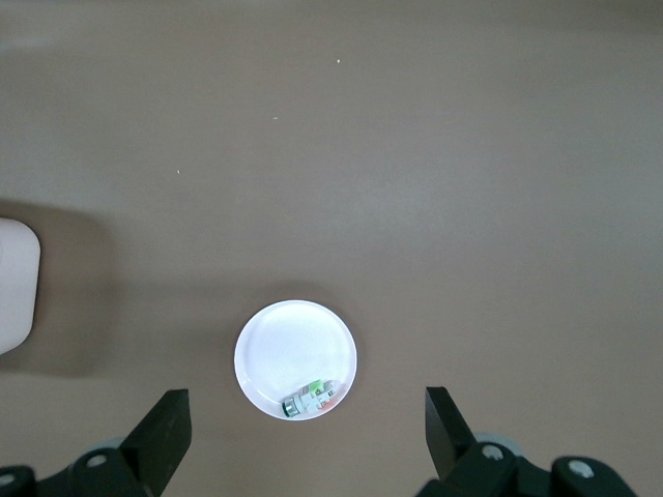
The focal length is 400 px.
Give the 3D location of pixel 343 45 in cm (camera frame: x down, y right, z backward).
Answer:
(-31.1, 1.5, -60.4)

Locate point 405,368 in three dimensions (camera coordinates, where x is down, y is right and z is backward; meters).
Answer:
(0.184, 0.112, -0.625)

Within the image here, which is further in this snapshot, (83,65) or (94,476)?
(83,65)

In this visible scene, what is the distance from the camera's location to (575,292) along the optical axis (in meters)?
0.63

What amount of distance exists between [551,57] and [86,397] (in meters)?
0.89

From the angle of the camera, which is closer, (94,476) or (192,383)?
(94,476)

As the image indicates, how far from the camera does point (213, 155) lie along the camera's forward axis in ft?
1.99

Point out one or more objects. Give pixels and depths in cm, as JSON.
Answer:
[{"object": "pink plate", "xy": [291, 346], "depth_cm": 61.7}]

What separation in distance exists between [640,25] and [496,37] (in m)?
0.22

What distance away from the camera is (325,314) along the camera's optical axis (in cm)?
61.0

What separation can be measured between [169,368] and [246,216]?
0.26 m

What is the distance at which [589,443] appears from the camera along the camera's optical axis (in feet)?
2.09

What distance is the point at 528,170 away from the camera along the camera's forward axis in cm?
61.8

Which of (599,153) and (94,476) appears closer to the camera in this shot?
(94,476)

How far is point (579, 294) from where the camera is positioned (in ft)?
2.06

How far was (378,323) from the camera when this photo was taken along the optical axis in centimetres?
62.2

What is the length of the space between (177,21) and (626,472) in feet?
3.27

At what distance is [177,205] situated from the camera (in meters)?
0.61
